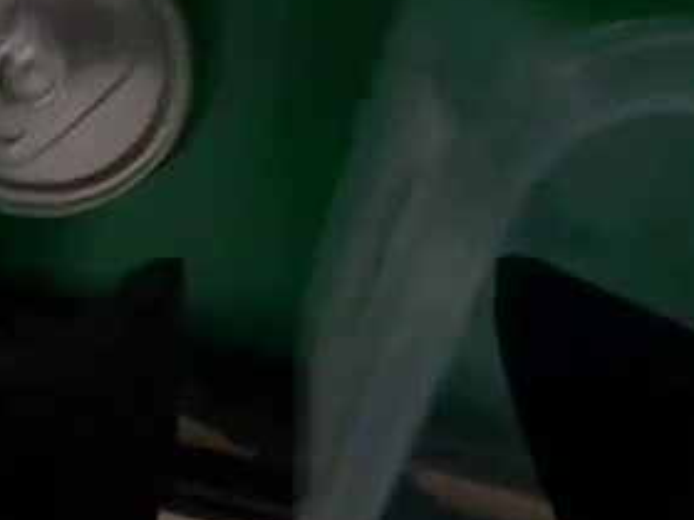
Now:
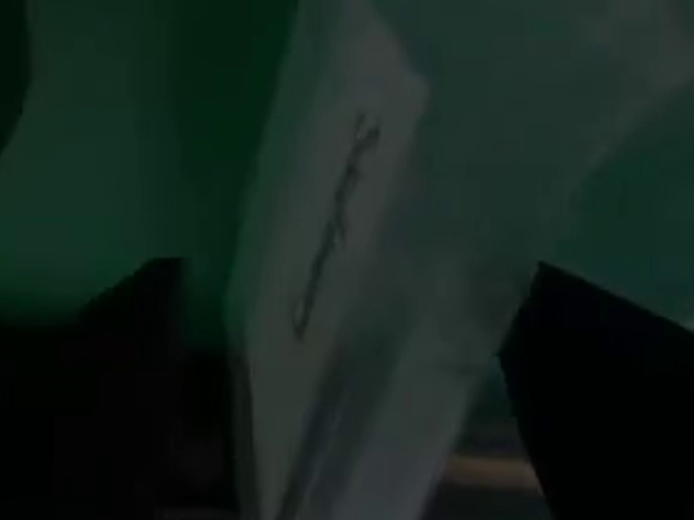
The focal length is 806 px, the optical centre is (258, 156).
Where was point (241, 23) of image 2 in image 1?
[352, 77]
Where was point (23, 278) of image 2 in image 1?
hidden
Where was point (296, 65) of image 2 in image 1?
[394, 116]
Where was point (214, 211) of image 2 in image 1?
[313, 234]
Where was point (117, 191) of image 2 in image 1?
[235, 207]
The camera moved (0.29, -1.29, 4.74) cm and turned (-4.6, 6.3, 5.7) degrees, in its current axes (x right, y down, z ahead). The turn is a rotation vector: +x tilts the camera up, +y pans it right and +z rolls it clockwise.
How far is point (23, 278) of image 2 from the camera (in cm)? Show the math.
In image 1: hidden, so can't triangulate
Depth ~ 25.0 cm
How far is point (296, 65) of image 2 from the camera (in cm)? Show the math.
In image 1: (394, 116)
Lens distortion: small
Corrected for the turn = (394, 116) rotated by (4.6, -6.3, -5.7) degrees = (297, 43)
Parallax in y = 43 - 65 = -22 px
Pixels from centre = 43 - 156 = -113 px
Depth = (focal length * move down - pixels from centre * move ahead) / parallax = (806 * (-1.29) - (-113) * 4.74) / (-22) = (-1039.74 - (-535.62)) / (-22) = -504.12 / (-22) = 22.9 cm
